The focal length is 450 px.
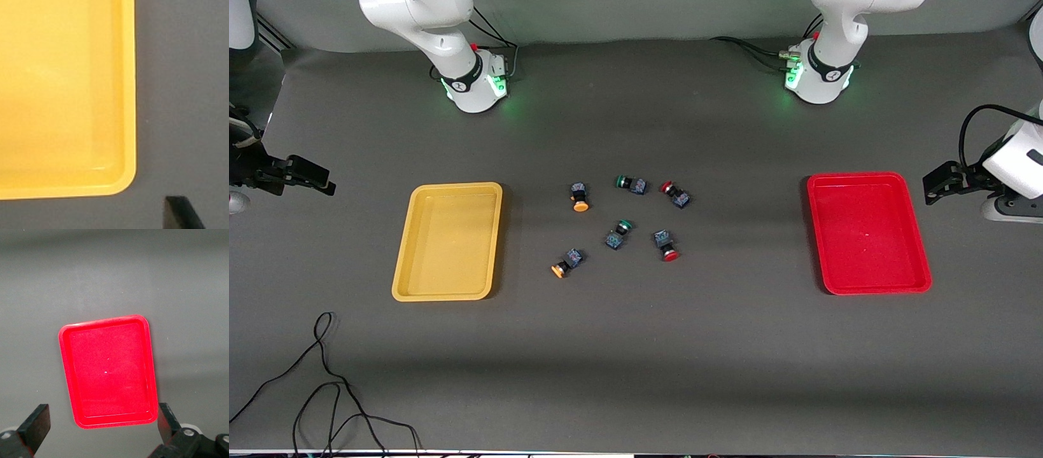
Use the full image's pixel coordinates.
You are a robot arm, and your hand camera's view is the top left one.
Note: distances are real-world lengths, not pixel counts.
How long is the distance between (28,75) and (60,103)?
0.055m

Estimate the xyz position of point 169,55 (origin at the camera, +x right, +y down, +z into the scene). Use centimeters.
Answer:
(7.0, -7.7, 58.8)

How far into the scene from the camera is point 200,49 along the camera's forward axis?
1.939 feet

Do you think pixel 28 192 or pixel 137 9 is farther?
pixel 28 192

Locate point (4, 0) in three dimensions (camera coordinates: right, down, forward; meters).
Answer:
(-0.136, -0.141, 0.537)

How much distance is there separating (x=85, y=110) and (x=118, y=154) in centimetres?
7.5

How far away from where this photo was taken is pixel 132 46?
550mm

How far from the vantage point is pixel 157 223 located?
0.668 m

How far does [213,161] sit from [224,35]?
17.2cm

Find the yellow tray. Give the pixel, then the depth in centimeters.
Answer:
(22,64), 56.7 centimeters

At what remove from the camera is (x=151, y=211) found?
66.0cm

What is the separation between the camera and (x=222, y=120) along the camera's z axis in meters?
0.627

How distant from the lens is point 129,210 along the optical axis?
0.656 meters

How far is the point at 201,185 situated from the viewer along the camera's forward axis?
655 millimetres

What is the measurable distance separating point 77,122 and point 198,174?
0.181m

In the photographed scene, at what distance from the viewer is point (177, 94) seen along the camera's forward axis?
1.992 ft
